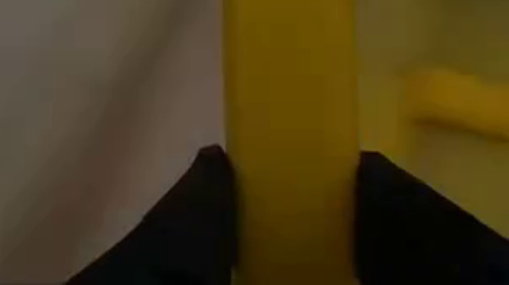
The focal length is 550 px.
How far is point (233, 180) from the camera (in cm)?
9.5
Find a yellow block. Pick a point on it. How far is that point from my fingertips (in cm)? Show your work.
Where the fingertips would meet: pixel (297, 182), depth ≈ 11.0 cm
Yellow block: pixel (289, 33), depth ≈ 9.5 cm
Forward = object depth − fingertip depth = 9.5 − 11.0 = -1.5 cm
Right of the fingertips ≈ -0.3 cm
Down from the fingertips ≈ -2.8 cm
Distance = √(forward² + right² + down²) = √((-1.5)² + (-0.3)² + (-2.8)²) = 3.2 cm
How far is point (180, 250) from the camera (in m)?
0.067
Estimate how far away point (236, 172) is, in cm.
9.5
